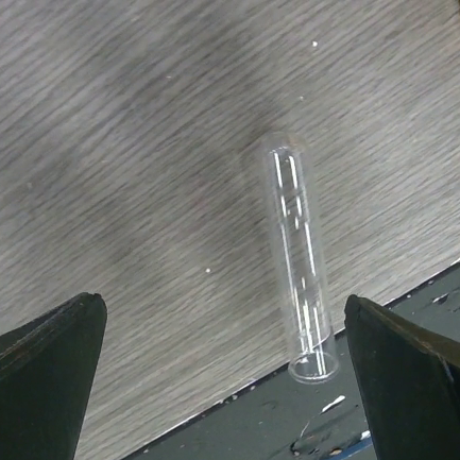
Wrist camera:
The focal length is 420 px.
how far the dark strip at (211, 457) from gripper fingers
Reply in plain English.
The gap from the gripper tips to the dark strip at (211, 457) is around 99 mm.
